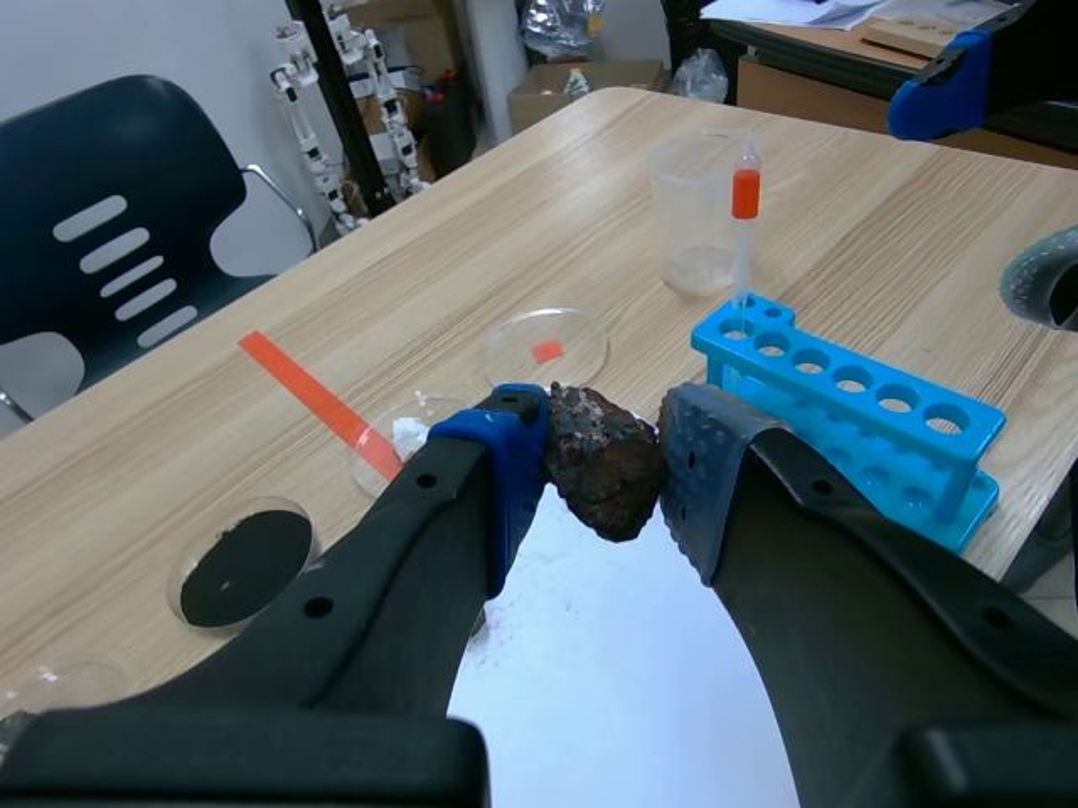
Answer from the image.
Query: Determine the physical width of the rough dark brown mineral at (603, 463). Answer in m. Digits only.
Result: 0.026
